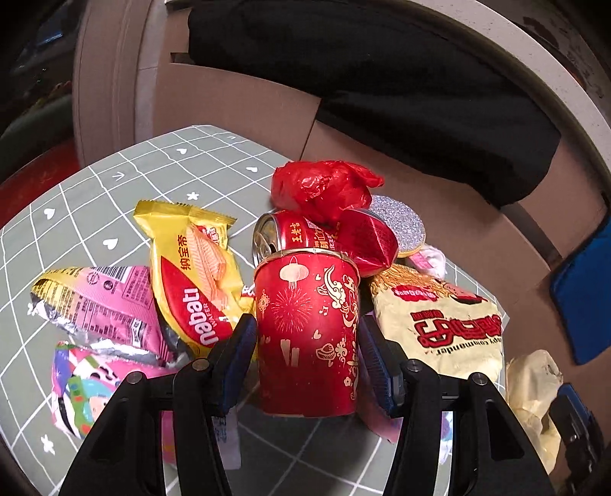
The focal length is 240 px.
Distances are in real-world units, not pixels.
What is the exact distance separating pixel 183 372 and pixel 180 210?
0.11 metres

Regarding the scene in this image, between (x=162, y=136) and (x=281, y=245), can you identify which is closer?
(x=281, y=245)

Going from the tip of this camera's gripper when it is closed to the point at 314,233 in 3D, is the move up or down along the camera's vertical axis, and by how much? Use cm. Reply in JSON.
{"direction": "up", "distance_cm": 5.0}

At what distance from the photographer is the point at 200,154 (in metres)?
0.27

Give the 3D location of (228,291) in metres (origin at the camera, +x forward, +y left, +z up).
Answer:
(0.138, 0.048, -0.020)

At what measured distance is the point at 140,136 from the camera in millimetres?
477

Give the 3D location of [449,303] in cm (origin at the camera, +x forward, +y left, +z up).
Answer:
(16.7, -11.9, -3.8)

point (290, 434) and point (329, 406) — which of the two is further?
point (290, 434)

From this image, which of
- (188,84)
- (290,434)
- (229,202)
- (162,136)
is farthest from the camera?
(188,84)

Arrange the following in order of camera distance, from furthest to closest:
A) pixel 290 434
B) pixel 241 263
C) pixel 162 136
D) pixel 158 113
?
pixel 158 113 → pixel 162 136 → pixel 241 263 → pixel 290 434

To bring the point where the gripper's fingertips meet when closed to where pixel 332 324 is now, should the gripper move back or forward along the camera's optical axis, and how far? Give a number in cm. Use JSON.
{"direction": "back", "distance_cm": 3.6}

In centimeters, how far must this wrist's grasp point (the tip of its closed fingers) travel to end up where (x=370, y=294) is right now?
9.4

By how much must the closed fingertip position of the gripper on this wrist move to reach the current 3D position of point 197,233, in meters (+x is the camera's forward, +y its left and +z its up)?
(0.008, 0.069, 0.050)

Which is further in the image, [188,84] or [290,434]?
[188,84]

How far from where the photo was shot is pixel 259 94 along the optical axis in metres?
0.31

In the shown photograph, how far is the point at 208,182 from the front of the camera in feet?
0.78

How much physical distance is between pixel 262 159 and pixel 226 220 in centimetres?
18.0

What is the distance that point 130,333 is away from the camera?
9.3 cm

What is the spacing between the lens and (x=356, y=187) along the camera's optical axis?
0.21 meters

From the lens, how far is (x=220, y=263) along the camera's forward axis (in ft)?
0.47

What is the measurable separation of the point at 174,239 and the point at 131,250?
0.222 feet

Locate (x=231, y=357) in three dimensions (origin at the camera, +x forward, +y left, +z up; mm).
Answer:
(79, 28, -37)

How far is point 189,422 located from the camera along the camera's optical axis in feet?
0.16

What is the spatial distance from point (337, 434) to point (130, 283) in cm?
15.7

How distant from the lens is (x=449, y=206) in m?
0.27

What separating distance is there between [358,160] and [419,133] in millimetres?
101

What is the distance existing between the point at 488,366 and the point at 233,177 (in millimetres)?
301
